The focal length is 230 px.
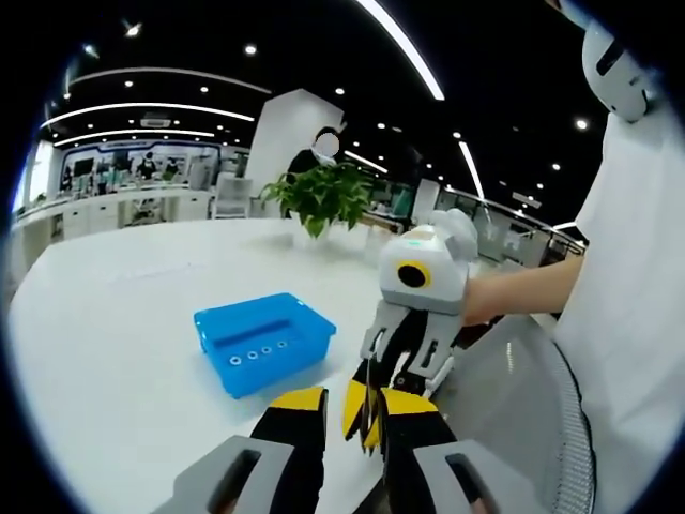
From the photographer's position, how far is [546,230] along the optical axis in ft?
11.921

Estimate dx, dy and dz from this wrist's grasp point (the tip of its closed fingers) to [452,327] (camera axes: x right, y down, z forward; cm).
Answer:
(7.8, -1.8, 5.9)

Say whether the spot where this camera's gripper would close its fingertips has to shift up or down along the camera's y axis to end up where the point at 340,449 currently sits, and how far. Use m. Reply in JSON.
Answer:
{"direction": "down", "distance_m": 0.117}

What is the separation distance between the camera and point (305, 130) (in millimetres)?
2751

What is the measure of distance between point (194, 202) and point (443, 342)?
113.68 inches

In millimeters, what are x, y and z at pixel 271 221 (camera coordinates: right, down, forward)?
(-473, -327, 1185)

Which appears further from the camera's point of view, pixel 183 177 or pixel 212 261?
pixel 183 177

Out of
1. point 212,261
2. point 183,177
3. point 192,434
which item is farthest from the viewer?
point 183,177

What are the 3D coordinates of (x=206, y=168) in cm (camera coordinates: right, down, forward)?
(-219.9, -162.9, 250.1)

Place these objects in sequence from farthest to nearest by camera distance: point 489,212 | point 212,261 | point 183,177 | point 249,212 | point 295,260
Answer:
point 489,212
point 183,177
point 249,212
point 295,260
point 212,261

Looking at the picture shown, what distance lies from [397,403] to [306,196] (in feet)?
2.374

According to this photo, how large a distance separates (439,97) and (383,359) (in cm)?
324.1

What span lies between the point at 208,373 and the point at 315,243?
0.747 m

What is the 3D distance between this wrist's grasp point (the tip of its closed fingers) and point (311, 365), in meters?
0.201

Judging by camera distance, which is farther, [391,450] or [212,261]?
[212,261]

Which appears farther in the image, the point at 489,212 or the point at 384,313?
the point at 489,212

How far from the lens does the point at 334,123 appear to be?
3.057 m

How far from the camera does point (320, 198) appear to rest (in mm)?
653

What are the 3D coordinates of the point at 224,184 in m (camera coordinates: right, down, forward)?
(-1.665, -1.200, 2.342)

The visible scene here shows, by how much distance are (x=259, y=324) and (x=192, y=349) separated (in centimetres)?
11.7

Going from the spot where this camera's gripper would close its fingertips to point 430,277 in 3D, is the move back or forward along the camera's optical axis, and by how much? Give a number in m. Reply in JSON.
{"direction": "forward", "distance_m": 0.048}

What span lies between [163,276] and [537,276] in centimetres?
68.8

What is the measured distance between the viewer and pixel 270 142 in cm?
281.0

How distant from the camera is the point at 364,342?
195 mm

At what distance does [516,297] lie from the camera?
8.59 inches

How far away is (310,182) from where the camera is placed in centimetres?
70.1

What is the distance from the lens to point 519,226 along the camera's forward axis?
3969mm
